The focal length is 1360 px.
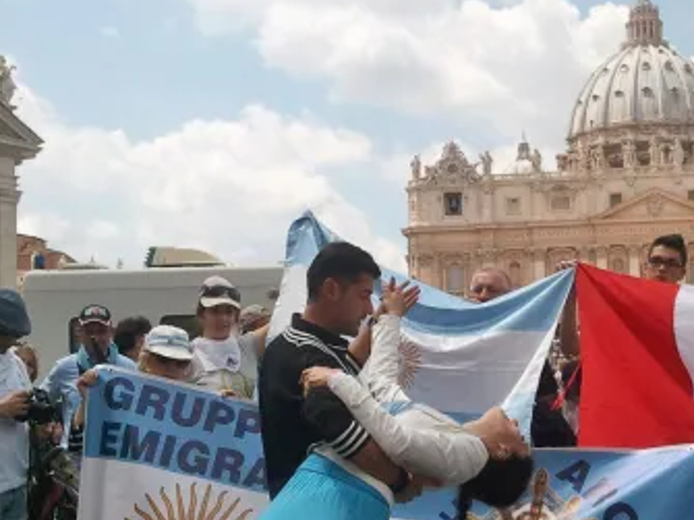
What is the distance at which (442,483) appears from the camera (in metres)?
3.57

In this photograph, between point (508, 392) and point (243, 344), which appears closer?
point (508, 392)

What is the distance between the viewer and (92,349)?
26.2 feet

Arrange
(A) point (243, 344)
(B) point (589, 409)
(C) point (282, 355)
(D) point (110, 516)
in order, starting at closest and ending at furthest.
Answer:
(C) point (282, 355) < (D) point (110, 516) < (B) point (589, 409) < (A) point (243, 344)

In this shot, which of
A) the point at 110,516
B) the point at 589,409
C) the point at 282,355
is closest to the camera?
the point at 282,355

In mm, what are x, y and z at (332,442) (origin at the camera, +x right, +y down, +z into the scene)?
(-38, 475, 3542)

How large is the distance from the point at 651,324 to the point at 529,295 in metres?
0.64

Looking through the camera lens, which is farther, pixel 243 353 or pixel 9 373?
pixel 243 353

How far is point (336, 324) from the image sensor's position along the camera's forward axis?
12.5 feet

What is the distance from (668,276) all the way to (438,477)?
3.93m

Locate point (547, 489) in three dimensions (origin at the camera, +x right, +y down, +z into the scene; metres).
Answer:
(0.77, 0.89, 5.17)

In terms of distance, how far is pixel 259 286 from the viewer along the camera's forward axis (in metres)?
15.1

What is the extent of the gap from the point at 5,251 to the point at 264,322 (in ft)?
122

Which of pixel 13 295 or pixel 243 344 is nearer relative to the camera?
pixel 13 295

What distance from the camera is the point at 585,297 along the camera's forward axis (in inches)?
264

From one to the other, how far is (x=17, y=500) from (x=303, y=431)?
9.34ft

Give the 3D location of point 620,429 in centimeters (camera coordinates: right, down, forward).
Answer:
(134, 83, 655)

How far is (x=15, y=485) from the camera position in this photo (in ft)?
20.1

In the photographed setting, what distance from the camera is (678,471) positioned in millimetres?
5045

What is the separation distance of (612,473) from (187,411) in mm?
1737

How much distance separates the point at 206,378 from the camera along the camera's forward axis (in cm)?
703

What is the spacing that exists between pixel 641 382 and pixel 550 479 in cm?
159

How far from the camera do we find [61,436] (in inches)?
270
